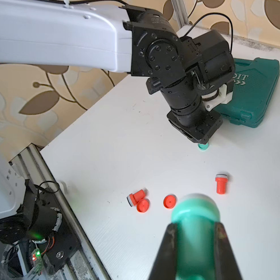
the surface at column 187, row 240 / the surface at column 263, row 154 distance - 14.9 inches.
closer: the surface at column 198, row 87 or the green stamp located at column 195, row 244 - The green stamp located at column 195, row 244.
the surface at column 55, row 210 depth from viewpoint - 21.3 inches.
direct distance the green stamp located at column 195, row 244–the surface at column 95, row 216 - 17.9 inches.
farther object (the surface at column 16, row 35 | the surface at column 187, row 240) - The surface at column 16, row 35.
